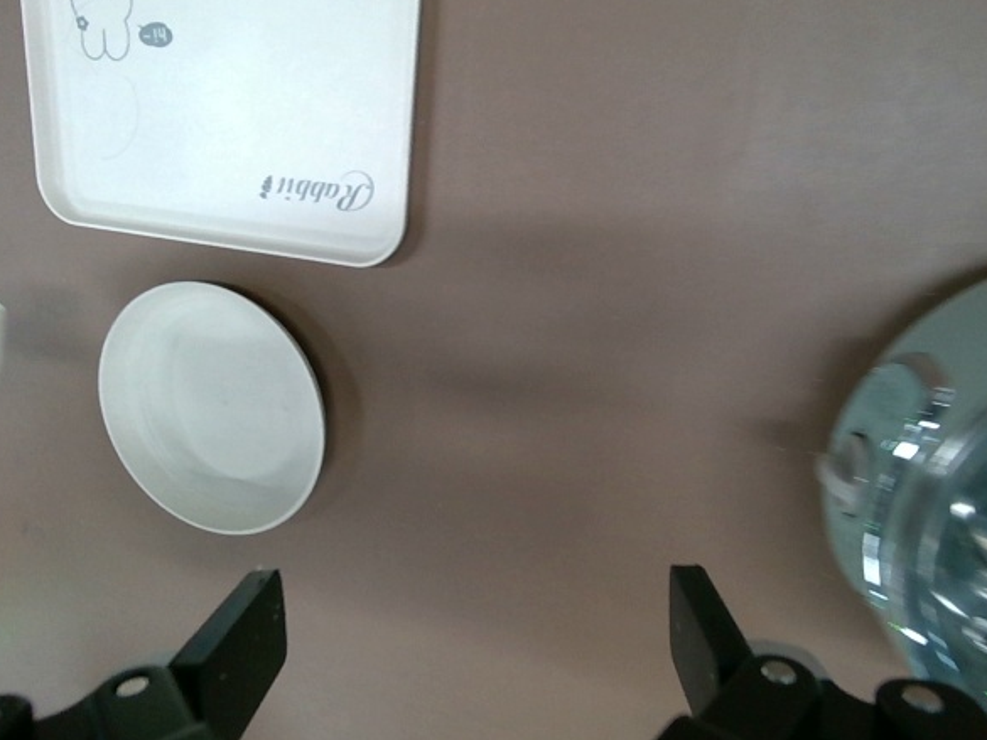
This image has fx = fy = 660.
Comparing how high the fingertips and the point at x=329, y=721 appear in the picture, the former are higher.
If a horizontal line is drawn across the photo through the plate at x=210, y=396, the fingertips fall below it.
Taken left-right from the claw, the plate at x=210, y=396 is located 22.9 centimetres to the left.
